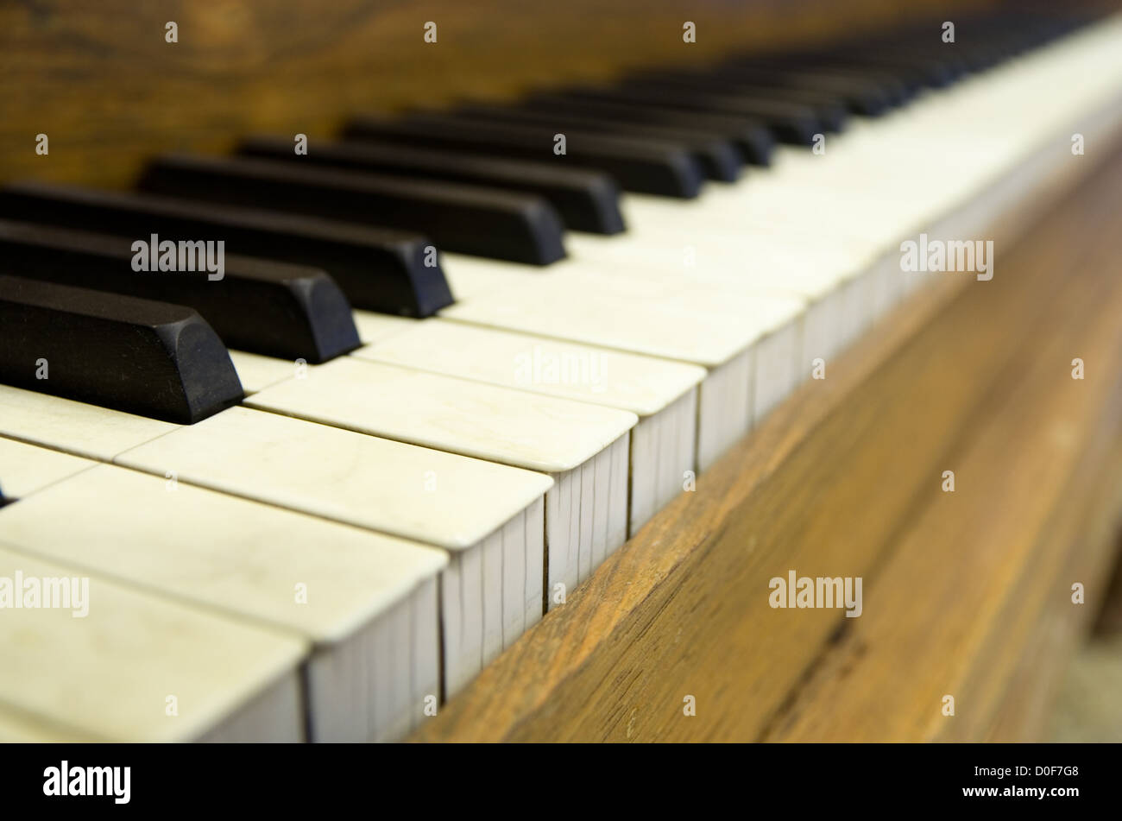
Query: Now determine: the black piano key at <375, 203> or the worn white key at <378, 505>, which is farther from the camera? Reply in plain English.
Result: Of the black piano key at <375, 203> and the worn white key at <378, 505>, the camera is farther from the black piano key.
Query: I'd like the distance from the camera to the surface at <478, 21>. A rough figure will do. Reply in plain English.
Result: Along the camera's viewing axis, the surface at <478, 21> is 48 cm out.
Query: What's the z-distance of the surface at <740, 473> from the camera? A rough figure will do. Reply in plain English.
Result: In camera coordinates, the surface at <740, 473> has a depth of 31 cm.
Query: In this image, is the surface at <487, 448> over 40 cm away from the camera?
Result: No
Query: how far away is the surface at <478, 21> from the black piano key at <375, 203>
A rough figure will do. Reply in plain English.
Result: The black piano key at <375, 203> and the surface at <478, 21> sit about 14 cm from each other.
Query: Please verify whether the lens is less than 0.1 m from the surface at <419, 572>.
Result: No
